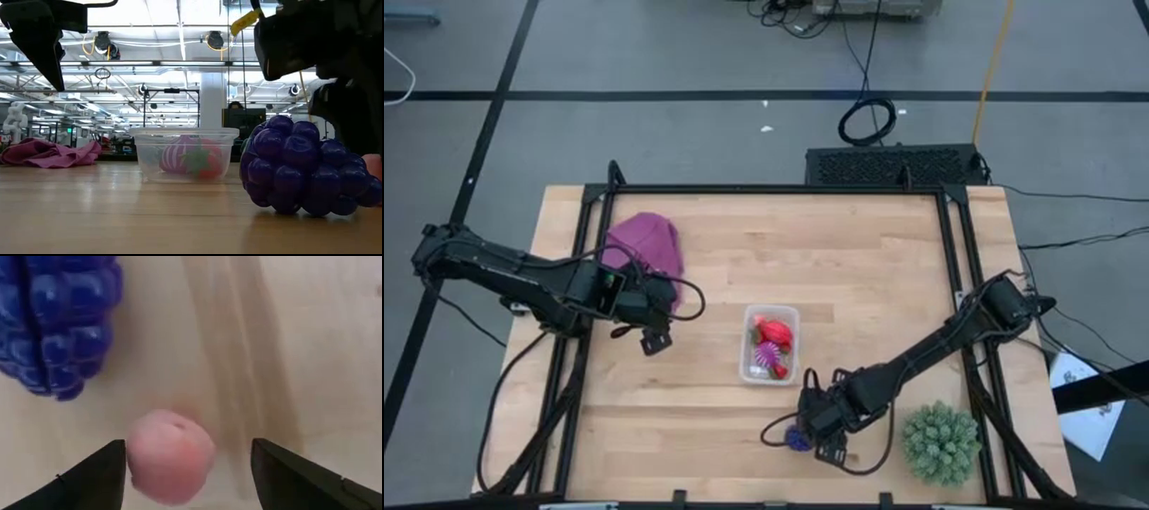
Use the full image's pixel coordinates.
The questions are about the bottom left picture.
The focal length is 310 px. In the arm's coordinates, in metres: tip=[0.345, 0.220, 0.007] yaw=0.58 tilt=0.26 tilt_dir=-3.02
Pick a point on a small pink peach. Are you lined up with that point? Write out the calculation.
Small pink peach: pixel (171, 457)
Going straight down, the gripper lands at: (187, 451)
Error right in the image ~ -0.004 m
Error up in the image ~ 0.001 m
Image right, in the arm's axes = (cos(yaw), sin(yaw)) = (cos(0.58), sin(0.58)) = (0.836, 0.548)
Image up, in the arm's axes = (-sin(yaw), cos(yaw)) = (-0.548, 0.836)
Move = error right * image right + error up * image up = -0.004 * (0.836, 0.548) + 0.001 * (-0.548, 0.836) = (-0.004, -0.001) m
Target = tip + move = (0.345, 0.220) + (-0.004, -0.001) = (0.341, 0.219) m
Distance to move = sqrt((-0.004)**2 + (-0.001)**2) = 0.004 m
Lined up (within 0.02 m)? 0.004 < 0.02, so yes
